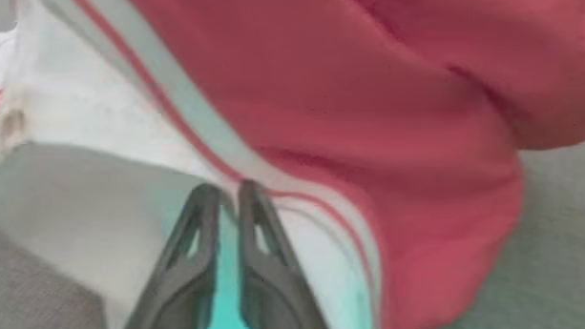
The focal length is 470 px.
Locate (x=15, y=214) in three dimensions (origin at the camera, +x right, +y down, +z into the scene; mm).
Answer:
(-56, 10, 89)

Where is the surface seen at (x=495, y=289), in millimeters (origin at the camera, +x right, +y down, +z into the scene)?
(60, 37, 151)

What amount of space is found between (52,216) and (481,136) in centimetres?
12.0

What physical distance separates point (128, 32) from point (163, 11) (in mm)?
13

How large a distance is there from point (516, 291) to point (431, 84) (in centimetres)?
6.7

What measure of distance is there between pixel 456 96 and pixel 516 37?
0.02m

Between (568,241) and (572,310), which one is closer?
(572,310)

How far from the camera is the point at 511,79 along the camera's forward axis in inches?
5.53

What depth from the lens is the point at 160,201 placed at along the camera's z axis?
99 millimetres

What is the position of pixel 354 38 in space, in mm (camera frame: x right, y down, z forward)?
(17, -36, 137)

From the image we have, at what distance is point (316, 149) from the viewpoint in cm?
14.4

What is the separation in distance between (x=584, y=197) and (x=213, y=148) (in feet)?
0.46

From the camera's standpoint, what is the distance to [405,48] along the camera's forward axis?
142mm

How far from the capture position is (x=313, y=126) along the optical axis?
0.14 meters

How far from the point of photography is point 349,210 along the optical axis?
0.13 m

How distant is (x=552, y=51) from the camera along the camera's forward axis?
13.3cm

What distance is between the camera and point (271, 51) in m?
0.14

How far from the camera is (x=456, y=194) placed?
0.493 feet
